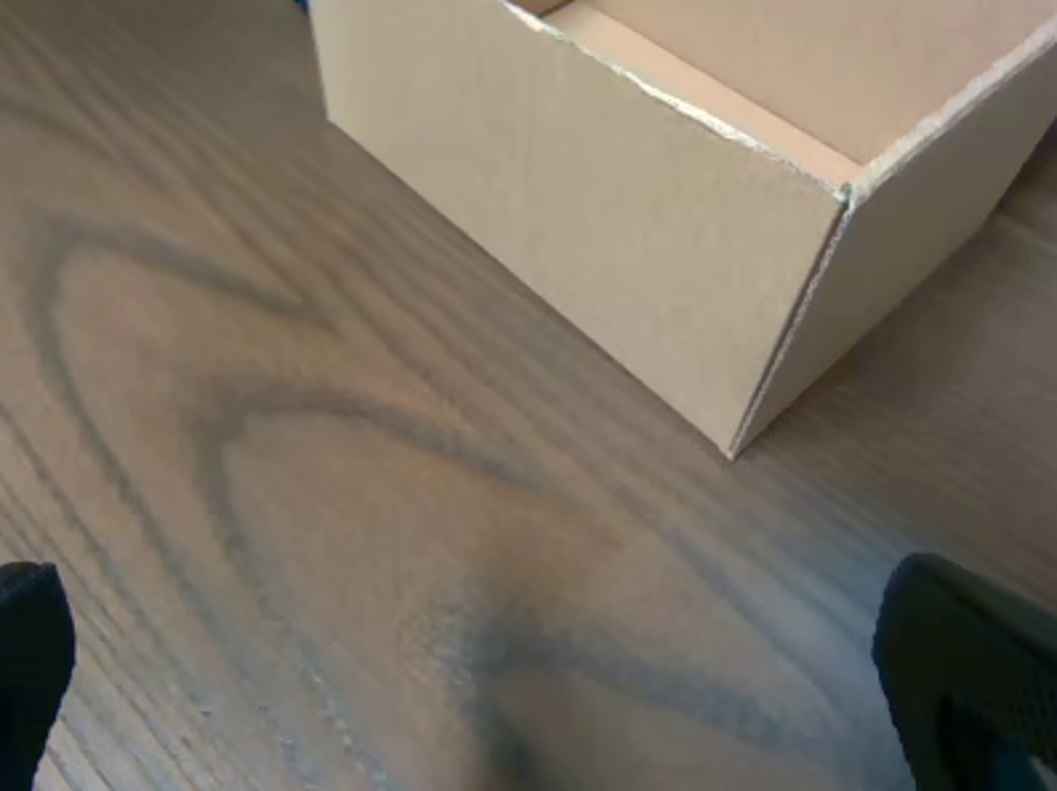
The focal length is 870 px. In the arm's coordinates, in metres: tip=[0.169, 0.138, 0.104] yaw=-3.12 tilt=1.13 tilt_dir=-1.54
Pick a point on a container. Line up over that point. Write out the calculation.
Container: pixel (525, 126)
Going straight down, the gripper lands: below the picture
Gap right in the picture: about 0.015 m
Gap up in the picture: about 0.149 m
Picture right, in the arm's axes = (cos(yaw), sin(yaw)) = (cos(-3.12), sin(-3.12)) = (-1.000, -0.022)
Picture up, in the arm's axes = (-sin(yaw), cos(yaw)) = (0.022, -1.000)
Move = gap right * picture right + gap up * picture up = 0.015 * (-1.000, -0.022) + 0.149 * (0.022, -1.000) = (-0.012, -0.149) m
Target = tip + move = (0.169, 0.138) + (-0.012, -0.149) = (0.157, -0.011) m
Distance to move = sqrt((-0.012)^2 + (-0.149)^2) = 0.149 m
Lined up before the move (within 0.02 m)? 0.149 >= 0.02, so no
